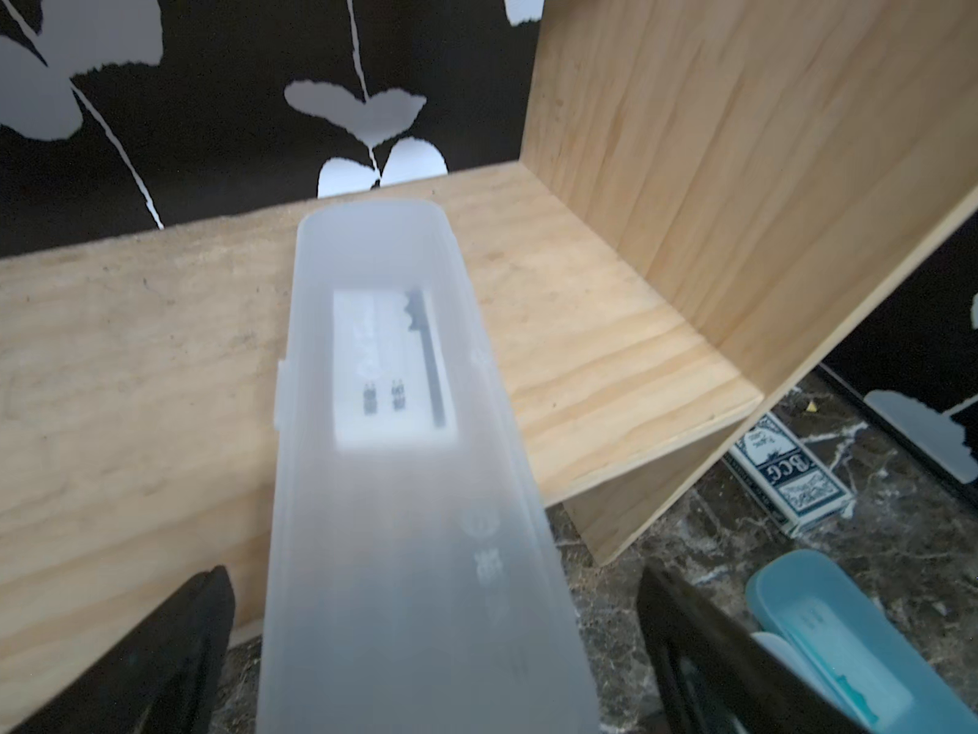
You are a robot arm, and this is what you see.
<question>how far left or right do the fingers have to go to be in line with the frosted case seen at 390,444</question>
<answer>left: 17 millimetres</answer>
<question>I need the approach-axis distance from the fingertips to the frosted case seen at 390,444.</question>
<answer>47 millimetres</answer>
